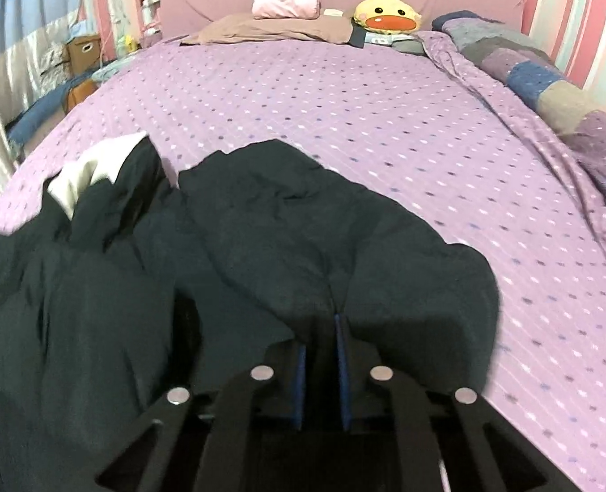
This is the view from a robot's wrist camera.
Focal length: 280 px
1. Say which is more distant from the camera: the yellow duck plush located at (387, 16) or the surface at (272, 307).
yellow duck plush located at (387, 16)
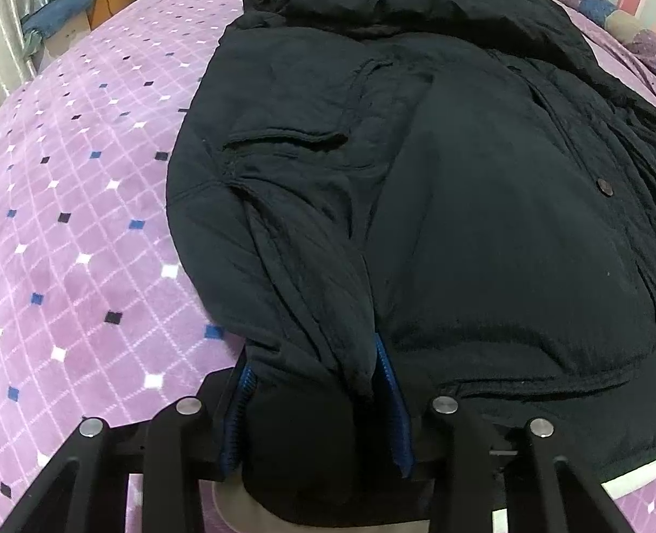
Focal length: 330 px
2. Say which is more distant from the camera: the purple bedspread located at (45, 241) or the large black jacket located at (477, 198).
purple bedspread
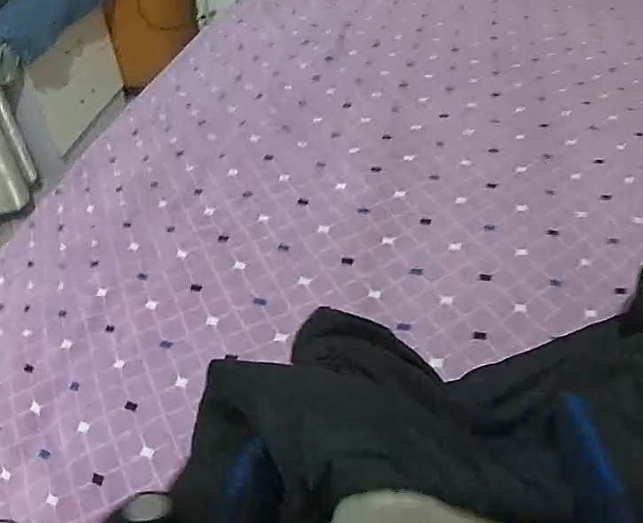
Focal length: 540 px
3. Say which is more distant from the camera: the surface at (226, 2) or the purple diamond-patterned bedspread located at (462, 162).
surface at (226, 2)
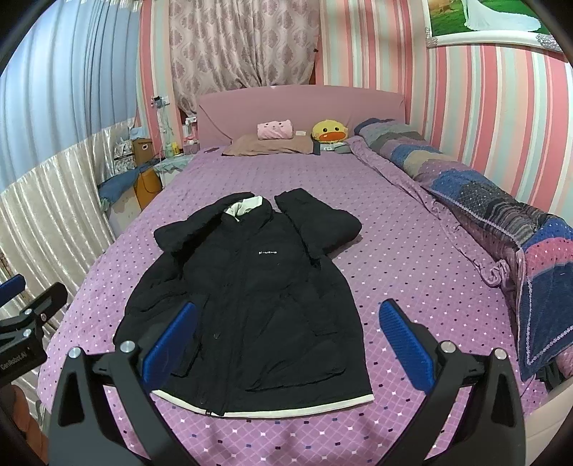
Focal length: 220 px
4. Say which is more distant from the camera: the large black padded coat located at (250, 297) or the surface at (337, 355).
large black padded coat located at (250, 297)
